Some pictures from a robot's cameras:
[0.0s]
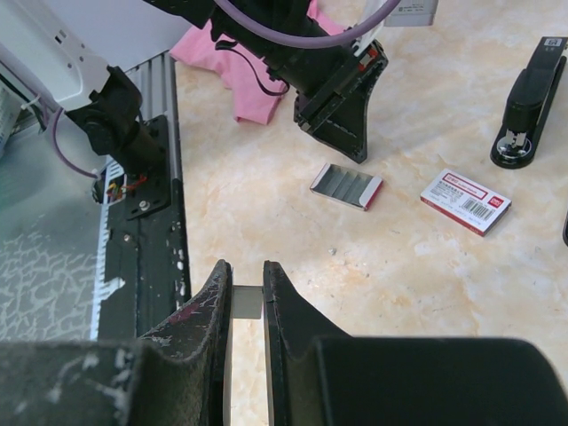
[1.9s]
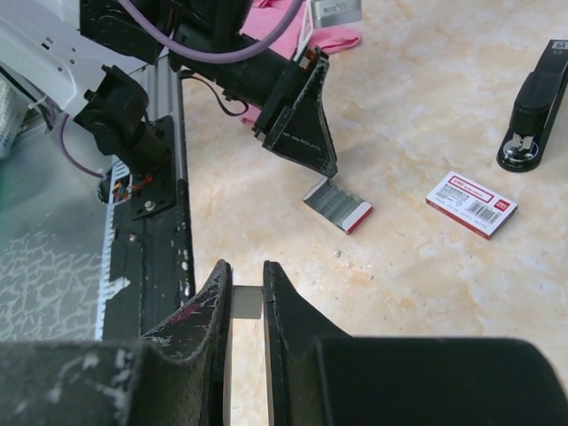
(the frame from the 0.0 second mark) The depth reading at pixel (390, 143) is 44.5 centimeters.
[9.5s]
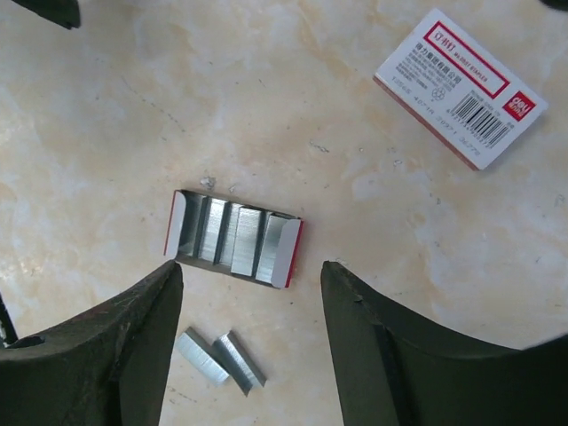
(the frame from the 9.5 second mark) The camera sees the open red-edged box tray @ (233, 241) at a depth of 21.0 centimeters.
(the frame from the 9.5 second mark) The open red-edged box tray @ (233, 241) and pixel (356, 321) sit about 12.1 centimeters from each other.
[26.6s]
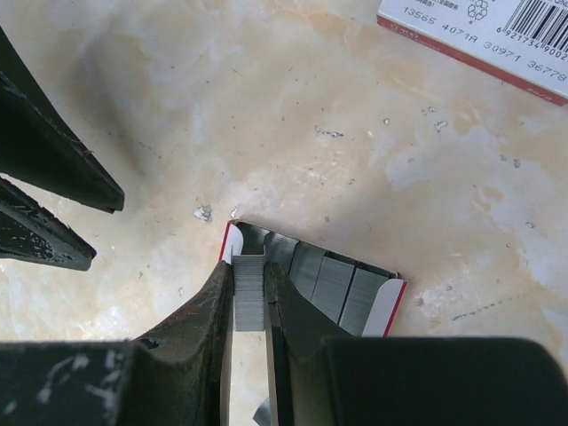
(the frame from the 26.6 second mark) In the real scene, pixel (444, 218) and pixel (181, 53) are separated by 12.6 centimeters, point to point.
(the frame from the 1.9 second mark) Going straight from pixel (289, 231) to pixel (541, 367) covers 39.9 centimeters.
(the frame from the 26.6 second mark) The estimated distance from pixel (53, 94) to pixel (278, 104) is 11.5 centimeters.
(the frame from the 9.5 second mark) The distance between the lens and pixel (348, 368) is 10.7 centimeters.
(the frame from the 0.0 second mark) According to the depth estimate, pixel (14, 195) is 65.9 centimeters from the camera.
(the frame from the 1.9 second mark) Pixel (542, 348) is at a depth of 29.6 centimeters.
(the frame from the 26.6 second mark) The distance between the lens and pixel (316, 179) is 15.5 centimeters.
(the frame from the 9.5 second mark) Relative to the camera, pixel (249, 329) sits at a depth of 22.0 centimeters.
